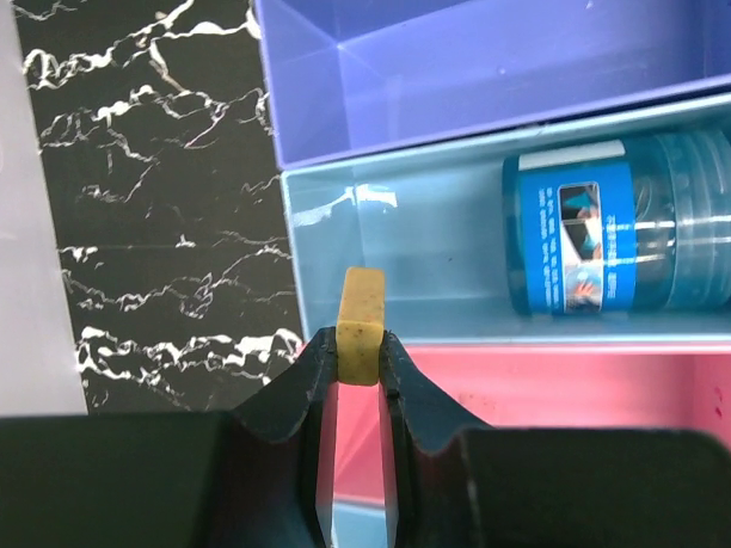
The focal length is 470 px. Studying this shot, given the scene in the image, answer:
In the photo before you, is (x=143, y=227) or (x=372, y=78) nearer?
(x=372, y=78)

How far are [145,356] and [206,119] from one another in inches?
7.09

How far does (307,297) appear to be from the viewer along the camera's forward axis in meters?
0.201

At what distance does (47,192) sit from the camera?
14.00 inches

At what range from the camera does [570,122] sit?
14.8 centimetres

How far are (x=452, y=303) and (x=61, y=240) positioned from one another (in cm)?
30.9

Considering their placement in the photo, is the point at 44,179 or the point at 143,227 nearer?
the point at 143,227

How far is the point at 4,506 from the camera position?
1.20 inches

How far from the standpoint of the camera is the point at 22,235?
34.1 cm

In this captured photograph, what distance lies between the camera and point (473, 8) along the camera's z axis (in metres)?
0.213

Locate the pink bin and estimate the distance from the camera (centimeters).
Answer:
[557,385], 22.9 centimeters

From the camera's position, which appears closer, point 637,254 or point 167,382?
point 637,254

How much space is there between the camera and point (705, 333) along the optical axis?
0.143m

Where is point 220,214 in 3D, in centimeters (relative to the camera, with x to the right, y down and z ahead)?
(-9.2, -3.8, 29.6)

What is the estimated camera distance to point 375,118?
0.789 feet

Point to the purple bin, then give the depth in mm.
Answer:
(486, 74), 217 mm

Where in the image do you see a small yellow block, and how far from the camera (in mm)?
[363, 313], 130 mm

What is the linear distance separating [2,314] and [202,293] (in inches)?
5.93

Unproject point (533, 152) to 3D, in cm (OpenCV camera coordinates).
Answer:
(6.3, -4.6, 17.5)

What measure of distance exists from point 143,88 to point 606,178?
282 mm
